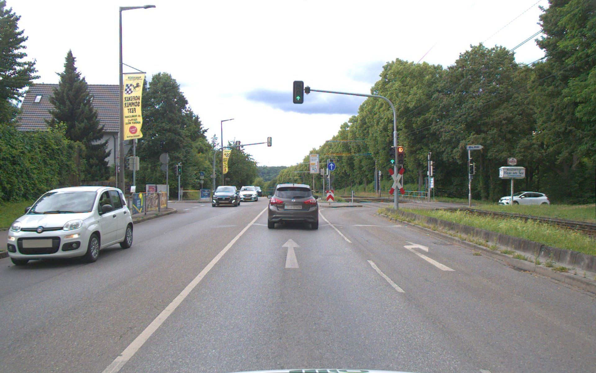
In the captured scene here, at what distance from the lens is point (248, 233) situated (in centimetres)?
1526

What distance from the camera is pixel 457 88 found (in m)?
50.3

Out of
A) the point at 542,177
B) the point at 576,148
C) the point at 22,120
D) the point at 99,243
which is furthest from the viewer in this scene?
the point at 542,177

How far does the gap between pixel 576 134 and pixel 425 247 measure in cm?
2311

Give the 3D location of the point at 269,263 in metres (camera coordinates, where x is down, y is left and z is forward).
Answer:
(1.46, 0.63, 9.63)

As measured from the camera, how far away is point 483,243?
12261 millimetres

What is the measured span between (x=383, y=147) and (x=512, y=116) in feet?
67.8

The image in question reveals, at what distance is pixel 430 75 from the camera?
52.6m

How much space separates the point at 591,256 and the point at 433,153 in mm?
43746

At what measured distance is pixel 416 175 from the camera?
58054 millimetres

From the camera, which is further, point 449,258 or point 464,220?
point 464,220

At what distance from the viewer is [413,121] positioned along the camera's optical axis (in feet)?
167

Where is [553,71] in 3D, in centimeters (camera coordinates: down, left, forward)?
(-633, -1483, 2973)

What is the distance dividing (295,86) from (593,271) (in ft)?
58.8

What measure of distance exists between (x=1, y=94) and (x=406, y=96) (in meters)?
39.2

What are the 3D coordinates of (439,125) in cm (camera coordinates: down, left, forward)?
(-529, -1319, 4833)

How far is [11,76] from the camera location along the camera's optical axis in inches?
846

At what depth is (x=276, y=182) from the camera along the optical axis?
653 inches

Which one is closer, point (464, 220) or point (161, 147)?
point (464, 220)

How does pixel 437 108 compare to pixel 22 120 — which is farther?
pixel 437 108

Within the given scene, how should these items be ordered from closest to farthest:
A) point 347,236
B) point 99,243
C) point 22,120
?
point 99,243 < point 347,236 < point 22,120

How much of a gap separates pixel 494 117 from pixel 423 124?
7144 millimetres

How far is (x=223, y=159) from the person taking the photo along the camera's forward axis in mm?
76155
